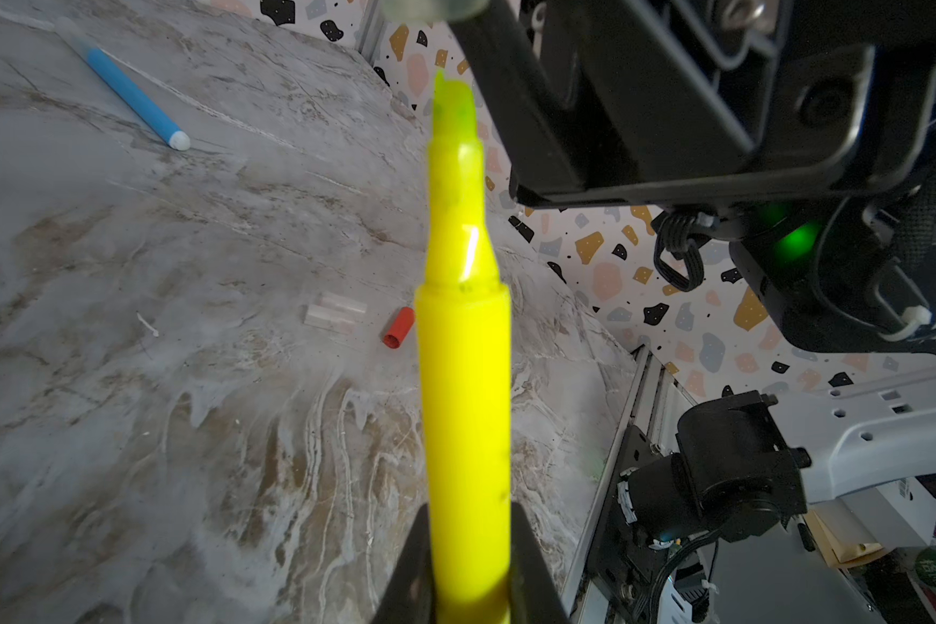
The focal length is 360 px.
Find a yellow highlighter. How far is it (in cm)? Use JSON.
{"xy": [463, 543], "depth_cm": 5.9}
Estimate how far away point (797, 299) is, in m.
0.157
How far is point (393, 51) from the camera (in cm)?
68.7
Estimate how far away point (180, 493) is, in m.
0.184
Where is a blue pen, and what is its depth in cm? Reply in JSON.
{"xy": [73, 35], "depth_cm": 29.9}
